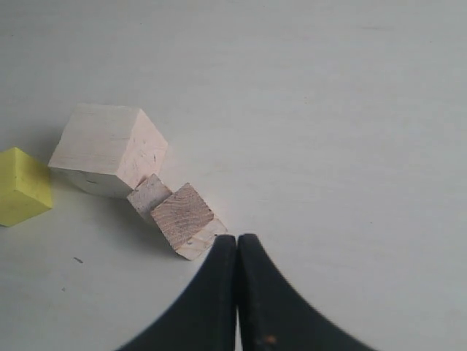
The gripper's remaining advance to be level with the large cube located at (25, 178) is 27.9 centimeters.
Laterally, the large cube located at (25, 178) lies away from the gripper tips by 23.2 centimeters to the left.
Ignoring sideways offset, the pale wooden cube located at (111, 148) is ahead of the fingertips along the gripper's axis by 24.3 centimeters.
The pale wooden cube located at (111, 148) lies to the gripper's left.
